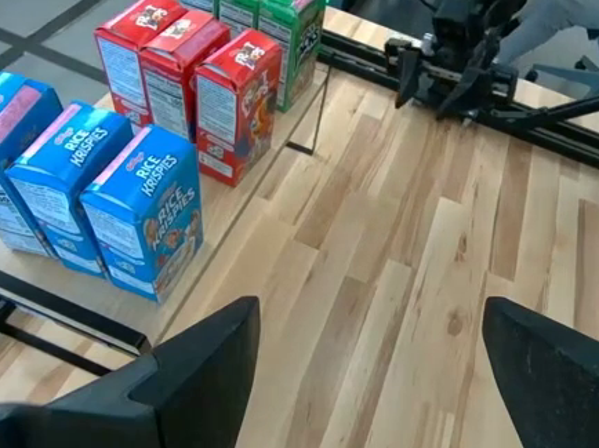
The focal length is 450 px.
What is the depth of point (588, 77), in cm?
232.2
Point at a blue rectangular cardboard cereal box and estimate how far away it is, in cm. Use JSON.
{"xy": [87, 135], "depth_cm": 28.9}
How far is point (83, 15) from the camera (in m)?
2.044
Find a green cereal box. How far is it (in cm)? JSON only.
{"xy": [293, 29], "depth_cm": 42.5}
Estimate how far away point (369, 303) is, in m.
0.565
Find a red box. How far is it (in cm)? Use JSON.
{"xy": [238, 76], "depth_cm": 34.6}
